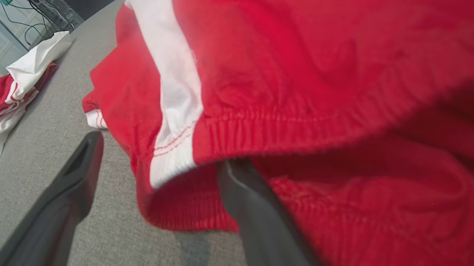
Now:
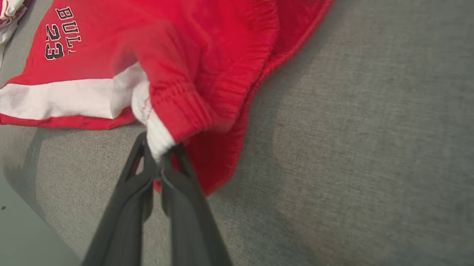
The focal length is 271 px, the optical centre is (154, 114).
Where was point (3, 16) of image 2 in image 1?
[9, 100]
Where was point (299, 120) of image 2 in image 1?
out of view
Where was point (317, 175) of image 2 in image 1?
out of view
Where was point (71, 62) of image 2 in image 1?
hidden
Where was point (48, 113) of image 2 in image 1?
hidden
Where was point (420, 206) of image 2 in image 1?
out of view
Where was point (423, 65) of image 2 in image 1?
out of view
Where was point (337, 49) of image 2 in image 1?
out of view
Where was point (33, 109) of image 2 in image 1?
hidden
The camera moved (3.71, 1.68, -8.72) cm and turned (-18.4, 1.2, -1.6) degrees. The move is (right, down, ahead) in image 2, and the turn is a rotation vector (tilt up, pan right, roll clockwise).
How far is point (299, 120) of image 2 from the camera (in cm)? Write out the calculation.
Same point in image 1: out of view, so can't triangulate
Depth ~ 13.6 cm
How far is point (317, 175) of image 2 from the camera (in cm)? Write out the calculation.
Same point in image 1: out of view, so can't triangulate
Depth ~ 12.6 cm
